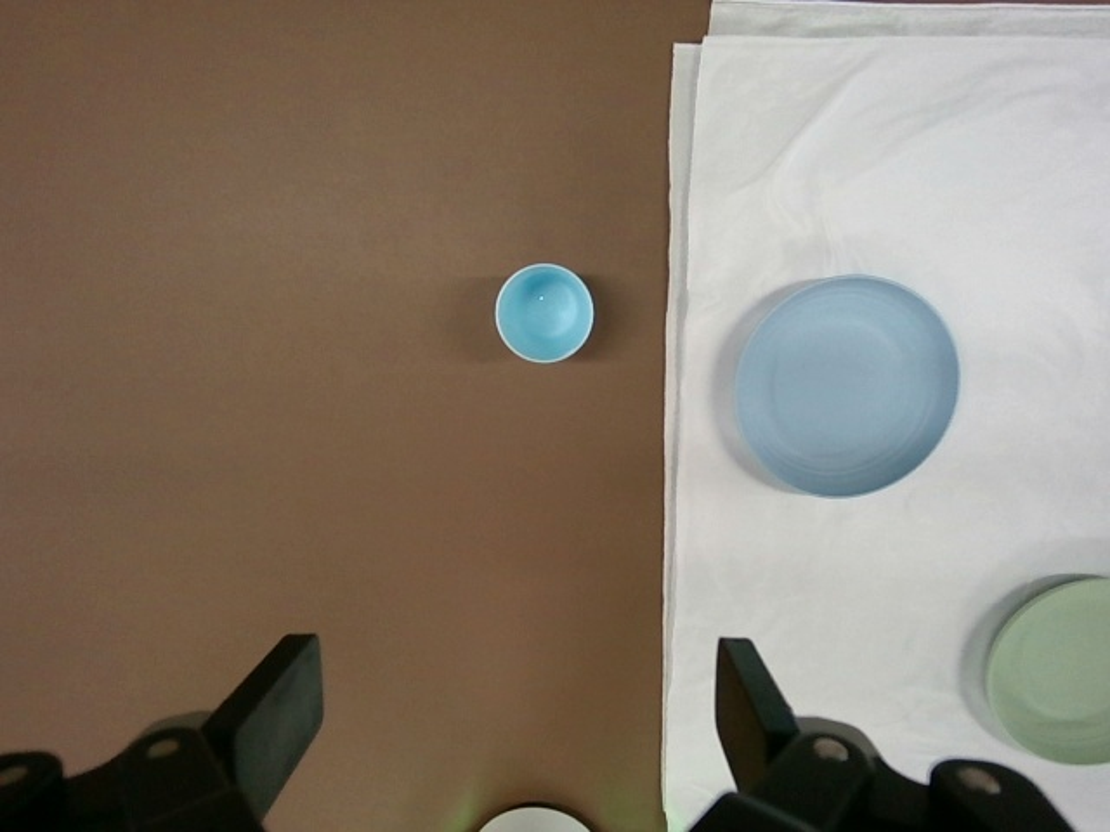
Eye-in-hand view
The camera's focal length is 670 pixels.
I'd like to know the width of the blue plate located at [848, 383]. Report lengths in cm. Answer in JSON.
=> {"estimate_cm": 21.2}
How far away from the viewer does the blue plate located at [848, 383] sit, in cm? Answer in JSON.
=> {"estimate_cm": 60.1}
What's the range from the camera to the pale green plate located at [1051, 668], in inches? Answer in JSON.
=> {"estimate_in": 25.7}
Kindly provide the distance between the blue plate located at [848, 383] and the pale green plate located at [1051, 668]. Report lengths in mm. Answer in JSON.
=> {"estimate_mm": 357}
